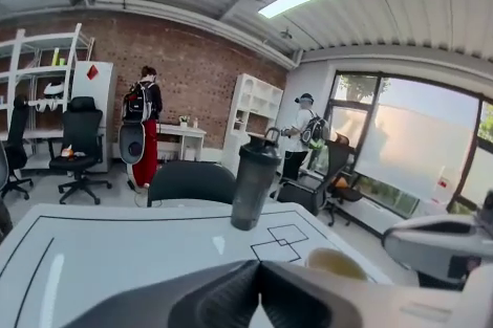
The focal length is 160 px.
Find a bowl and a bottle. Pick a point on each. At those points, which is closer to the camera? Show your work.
Bowl: pixel (337, 263), depth ≈ 27.9 cm
Bottle: pixel (255, 184), depth ≈ 32.8 cm
Comparison: 27.9 < 32.8
Closer to the camera: bowl
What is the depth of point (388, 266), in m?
1.439
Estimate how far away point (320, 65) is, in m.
2.692
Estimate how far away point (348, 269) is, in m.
0.260
